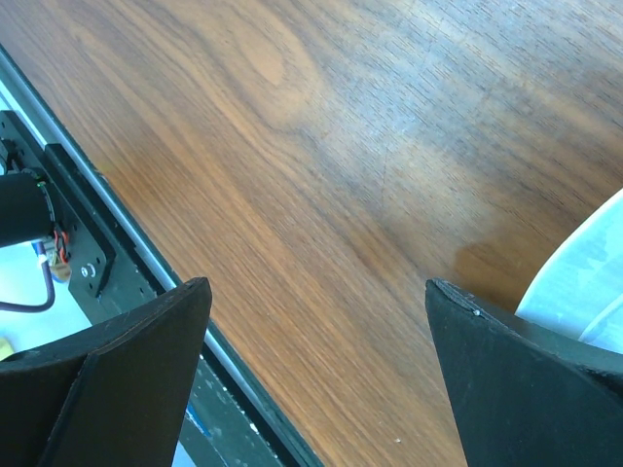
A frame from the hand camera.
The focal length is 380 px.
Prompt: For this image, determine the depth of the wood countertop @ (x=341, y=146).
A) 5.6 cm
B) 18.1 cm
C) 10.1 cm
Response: B) 18.1 cm

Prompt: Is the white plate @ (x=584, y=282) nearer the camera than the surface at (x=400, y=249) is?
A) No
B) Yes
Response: B) Yes

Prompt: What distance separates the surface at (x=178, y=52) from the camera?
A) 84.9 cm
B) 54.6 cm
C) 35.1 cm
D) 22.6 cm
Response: D) 22.6 cm

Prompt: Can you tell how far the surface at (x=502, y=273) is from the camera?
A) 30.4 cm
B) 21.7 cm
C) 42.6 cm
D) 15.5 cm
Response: D) 15.5 cm

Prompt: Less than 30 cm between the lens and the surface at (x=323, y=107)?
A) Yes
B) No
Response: A) Yes

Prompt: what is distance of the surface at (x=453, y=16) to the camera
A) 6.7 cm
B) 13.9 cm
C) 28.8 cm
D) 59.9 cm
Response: B) 13.9 cm

